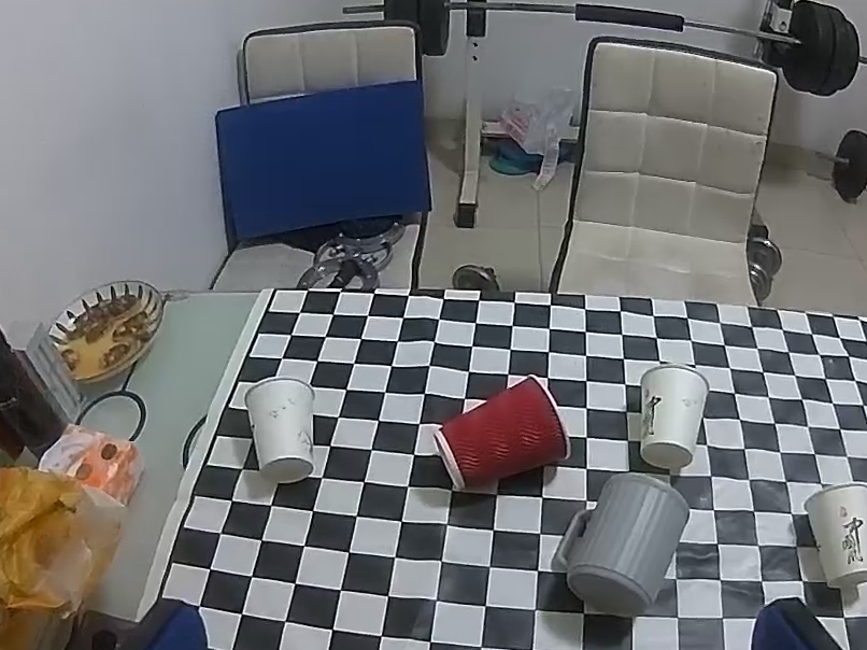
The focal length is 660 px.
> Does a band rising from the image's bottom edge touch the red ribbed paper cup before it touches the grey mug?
no
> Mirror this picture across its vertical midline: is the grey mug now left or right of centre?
left
